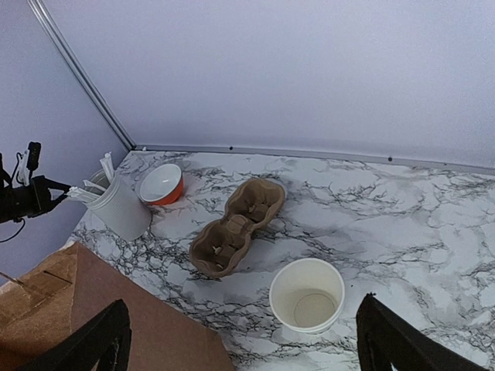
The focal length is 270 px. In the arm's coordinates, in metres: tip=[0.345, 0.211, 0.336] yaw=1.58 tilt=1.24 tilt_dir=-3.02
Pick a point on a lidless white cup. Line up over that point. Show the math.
Lidless white cup: at (306, 289)
Where the gripper would land: (313, 365)
Offset right in the picture ≈ 0.006 m (measured parallel to the ground, though from here the point appears left of the landing spot)
Offset up in the picture ≈ 0.109 m
Picture right, in the arm's axes = (cos(yaw), sin(yaw)) = (cos(1.58), sin(1.58)) = (-0.009, 1.000)
Picture up, in the arm's axes = (-sin(yaw), cos(yaw)) = (-1.000, -0.009)
Move = offset right × picture right + offset up × picture up = 0.006 × (-0.009, 1.000) + 0.109 × (-1.000, -0.009) = (-0.109, 0.005) m
Goal = tip + move = (0.345, 0.211) + (-0.109, 0.005) = (0.236, 0.216) m
Distance to move = √((-0.109)² + 0.005²) = 0.109 m
Lined up before moving (within 0.02 m)? 0.109 ≥ 0.02, so no
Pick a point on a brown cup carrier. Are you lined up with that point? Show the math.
Brown cup carrier: at (222, 243)
Where the gripper would land: (313, 365)
Offset right in the picture ≈ -0.142 m
Offset up in the picture ≈ 0.239 m
Picture right, in the arm's axes = (cos(yaw), sin(yaw)) = (cos(1.58), sin(1.58)) = (-0.009, 1.000)
Picture up, in the arm's axes = (-sin(yaw), cos(yaw)) = (-1.000, -0.009)
Move = offset right × picture right + offset up × picture up = -0.142 × (-0.009, 1.000) + 0.239 × (-1.000, -0.009) = (-0.238, -0.144) m
Goal = tip + move = (0.345, 0.211) + (-0.238, -0.144) = (0.107, 0.067) m
Distance to move = √((-0.238)² + (-0.144)²) = 0.278 m
Lined up (within 0.02 m)? 0.278 ≥ 0.02, so no
